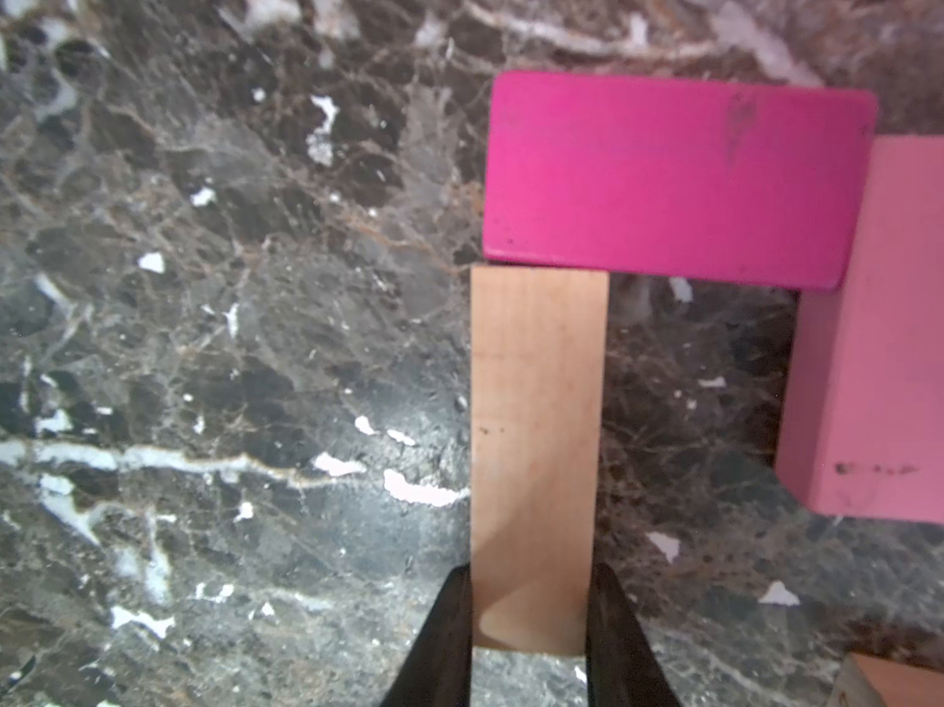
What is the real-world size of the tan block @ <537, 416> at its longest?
2.9 inches
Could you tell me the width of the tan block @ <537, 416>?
0.9 inches
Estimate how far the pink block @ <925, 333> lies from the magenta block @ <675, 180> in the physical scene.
1.9 inches
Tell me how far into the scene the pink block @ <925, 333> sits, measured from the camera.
2.7 inches
